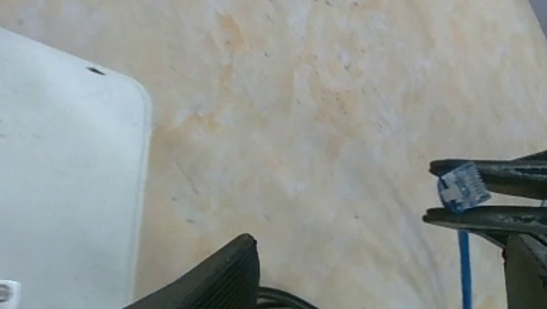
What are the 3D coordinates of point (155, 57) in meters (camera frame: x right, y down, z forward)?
(-0.049, -0.042, 0.270)

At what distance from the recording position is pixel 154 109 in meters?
0.263

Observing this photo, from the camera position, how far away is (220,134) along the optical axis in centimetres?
28.3

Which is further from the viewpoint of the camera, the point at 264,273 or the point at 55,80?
the point at 264,273

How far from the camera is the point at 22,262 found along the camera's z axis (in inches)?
7.52

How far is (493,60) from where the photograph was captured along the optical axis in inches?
20.42

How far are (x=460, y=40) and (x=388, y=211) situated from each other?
0.202 m

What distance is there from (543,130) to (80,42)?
1.518 feet

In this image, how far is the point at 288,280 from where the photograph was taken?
28.8cm

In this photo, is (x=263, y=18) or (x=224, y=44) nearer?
(x=224, y=44)

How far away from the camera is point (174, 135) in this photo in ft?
0.876

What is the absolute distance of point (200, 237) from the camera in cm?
26.2

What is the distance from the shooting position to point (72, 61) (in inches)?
8.62

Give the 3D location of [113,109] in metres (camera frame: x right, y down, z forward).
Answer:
(-0.055, -0.016, 0.225)

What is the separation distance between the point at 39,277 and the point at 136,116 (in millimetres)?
66

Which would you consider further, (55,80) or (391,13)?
(391,13)

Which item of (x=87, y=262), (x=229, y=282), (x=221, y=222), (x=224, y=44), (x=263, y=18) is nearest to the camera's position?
(x=229, y=282)

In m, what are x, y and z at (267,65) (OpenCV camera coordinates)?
(-0.002, -0.046, 0.317)

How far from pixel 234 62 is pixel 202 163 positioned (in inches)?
2.27

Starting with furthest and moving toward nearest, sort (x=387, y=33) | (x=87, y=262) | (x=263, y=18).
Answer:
(x=387, y=33), (x=263, y=18), (x=87, y=262)

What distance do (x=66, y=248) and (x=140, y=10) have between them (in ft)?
0.382

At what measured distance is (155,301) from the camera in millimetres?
104

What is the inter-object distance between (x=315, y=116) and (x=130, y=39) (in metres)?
0.109
